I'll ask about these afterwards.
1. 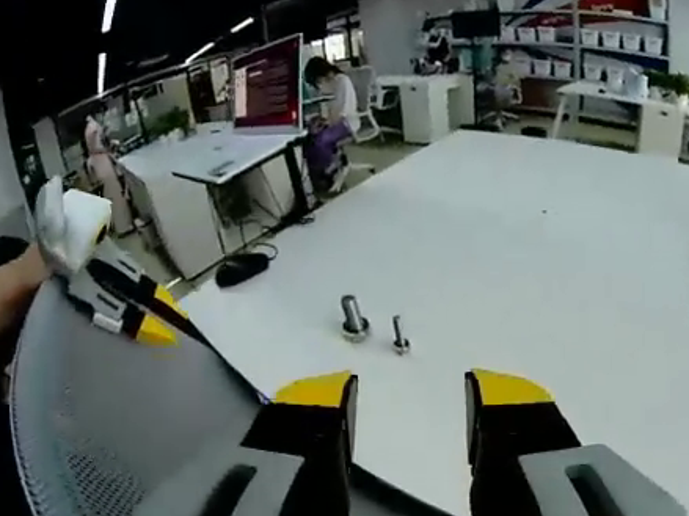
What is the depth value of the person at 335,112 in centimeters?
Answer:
From the viewpoint of this photo, the person at 335,112 is 258 centimeters away.
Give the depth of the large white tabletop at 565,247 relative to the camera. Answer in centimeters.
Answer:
Looking through the camera, the large white tabletop at 565,247 is about 48 centimeters away.
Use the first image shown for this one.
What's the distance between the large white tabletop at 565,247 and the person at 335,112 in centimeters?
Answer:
The large white tabletop at 565,247 and the person at 335,112 sit about 246 centimeters from each other.
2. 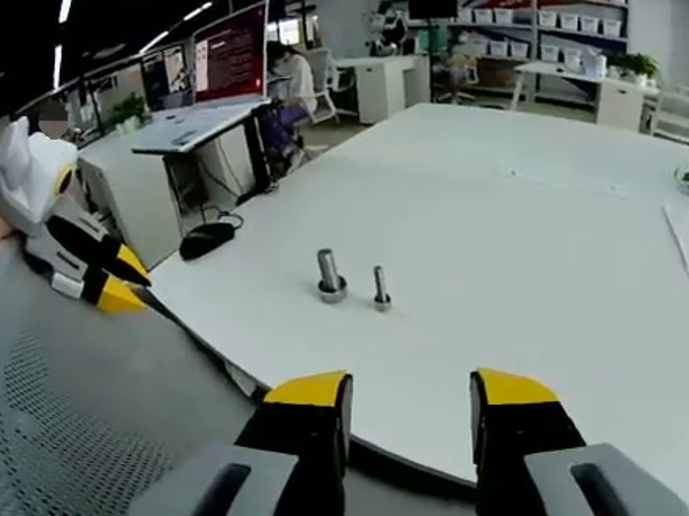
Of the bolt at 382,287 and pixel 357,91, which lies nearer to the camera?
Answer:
Comparing the bolt at 382,287 with pixel 357,91, the nearer to the camera is the bolt at 382,287.
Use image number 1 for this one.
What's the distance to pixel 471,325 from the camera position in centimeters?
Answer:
The estimated depth of pixel 471,325 from the camera is 40 centimeters.
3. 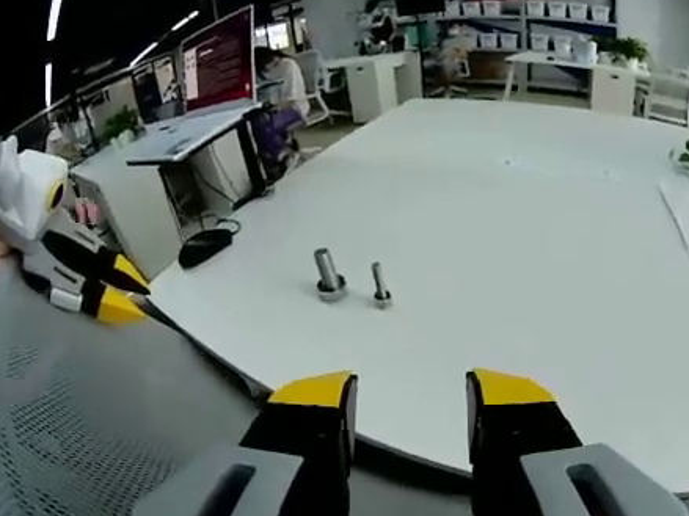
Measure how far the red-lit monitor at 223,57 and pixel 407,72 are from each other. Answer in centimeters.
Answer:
Between the red-lit monitor at 223,57 and pixel 407,72, the distance is 358 centimeters.
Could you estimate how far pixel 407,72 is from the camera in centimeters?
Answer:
Measured from the camera, pixel 407,72 is 360 centimeters away.
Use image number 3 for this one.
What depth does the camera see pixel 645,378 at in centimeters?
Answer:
Relative to the camera, pixel 645,378 sits at a depth of 20 centimeters.
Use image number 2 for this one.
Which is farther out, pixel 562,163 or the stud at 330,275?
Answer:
Seen from the camera, of pixel 562,163 and the stud at 330,275 the further one is pixel 562,163.
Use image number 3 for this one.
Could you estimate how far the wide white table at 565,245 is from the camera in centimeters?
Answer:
Seen from the camera, the wide white table at 565,245 lies at a depth of 38 centimeters.
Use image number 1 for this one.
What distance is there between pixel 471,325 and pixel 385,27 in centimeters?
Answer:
The distance of pixel 471,325 from pixel 385,27 is about 649 centimeters.
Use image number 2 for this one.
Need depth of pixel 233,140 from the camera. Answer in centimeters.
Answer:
The picture puts pixel 233,140 at a depth of 221 centimeters.
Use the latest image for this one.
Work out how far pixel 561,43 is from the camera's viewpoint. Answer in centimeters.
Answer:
The picture puts pixel 561,43 at a depth of 331 centimeters.
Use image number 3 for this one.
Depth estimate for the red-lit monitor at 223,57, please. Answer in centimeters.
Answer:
The depth at the red-lit monitor at 223,57 is 69 centimeters.
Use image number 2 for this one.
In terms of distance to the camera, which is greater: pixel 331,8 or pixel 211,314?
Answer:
Between pixel 211,314 and pixel 331,8, the one that lies farther from the camera is pixel 331,8.
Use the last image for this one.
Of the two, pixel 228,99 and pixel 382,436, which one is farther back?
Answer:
Comparing pixel 228,99 with pixel 382,436, the object at greater depth is pixel 228,99.
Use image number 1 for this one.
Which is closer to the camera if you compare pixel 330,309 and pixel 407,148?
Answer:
When pixel 330,309 and pixel 407,148 are compared by distance to the camera, the closer is pixel 330,309.
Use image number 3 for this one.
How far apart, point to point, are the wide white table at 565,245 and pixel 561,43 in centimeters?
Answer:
Going straight from the wide white table at 565,245 to pixel 561,43 covers 512 centimeters.
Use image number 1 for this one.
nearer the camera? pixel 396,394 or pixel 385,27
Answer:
Of pixel 396,394 and pixel 385,27, the camera is closer to pixel 396,394.
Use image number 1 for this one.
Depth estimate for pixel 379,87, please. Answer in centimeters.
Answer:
The camera sees pixel 379,87 at a depth of 372 centimeters.
